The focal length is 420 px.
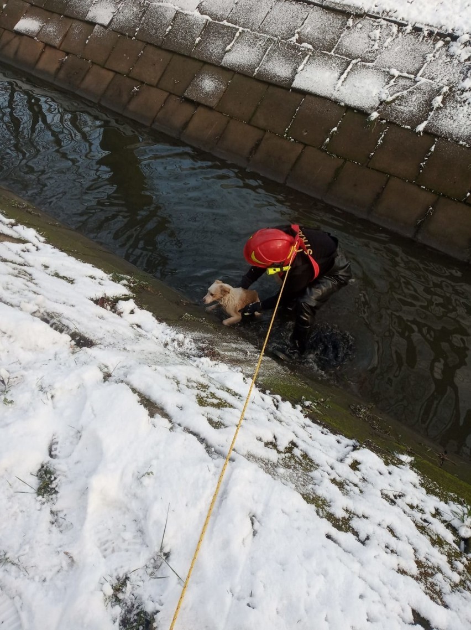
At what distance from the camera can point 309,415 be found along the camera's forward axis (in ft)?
10.1

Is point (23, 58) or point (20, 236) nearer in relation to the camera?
point (20, 236)

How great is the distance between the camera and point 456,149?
18.9 ft

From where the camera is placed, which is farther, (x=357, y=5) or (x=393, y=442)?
(x=357, y=5)

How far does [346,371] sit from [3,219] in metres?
3.94

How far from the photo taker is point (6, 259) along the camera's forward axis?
142 inches

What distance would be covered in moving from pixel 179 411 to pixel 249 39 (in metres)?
7.47

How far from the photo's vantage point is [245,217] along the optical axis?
20.3 feet

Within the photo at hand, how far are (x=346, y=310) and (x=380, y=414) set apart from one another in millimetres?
1463

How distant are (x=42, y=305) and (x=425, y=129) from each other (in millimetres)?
5639

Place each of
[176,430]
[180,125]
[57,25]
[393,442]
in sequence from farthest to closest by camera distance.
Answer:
[57,25], [180,125], [393,442], [176,430]

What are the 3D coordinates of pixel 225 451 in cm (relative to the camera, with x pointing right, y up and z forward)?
(-6, -75, 230)

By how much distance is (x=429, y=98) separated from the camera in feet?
19.9

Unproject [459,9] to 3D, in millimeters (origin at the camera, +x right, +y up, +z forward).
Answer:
(3387, 4618, 6352)

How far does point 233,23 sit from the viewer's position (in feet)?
25.2

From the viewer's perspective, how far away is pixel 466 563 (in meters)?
2.14

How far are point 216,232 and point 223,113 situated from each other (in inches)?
109

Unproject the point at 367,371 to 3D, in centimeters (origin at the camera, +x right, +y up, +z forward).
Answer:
(136, -59, 433)

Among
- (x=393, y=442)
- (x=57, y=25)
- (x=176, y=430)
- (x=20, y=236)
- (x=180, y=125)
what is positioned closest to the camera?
(x=176, y=430)

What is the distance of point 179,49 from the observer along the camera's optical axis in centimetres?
798

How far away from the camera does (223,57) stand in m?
7.57

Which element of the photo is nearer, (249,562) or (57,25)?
(249,562)

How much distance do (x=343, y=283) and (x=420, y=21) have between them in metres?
4.89
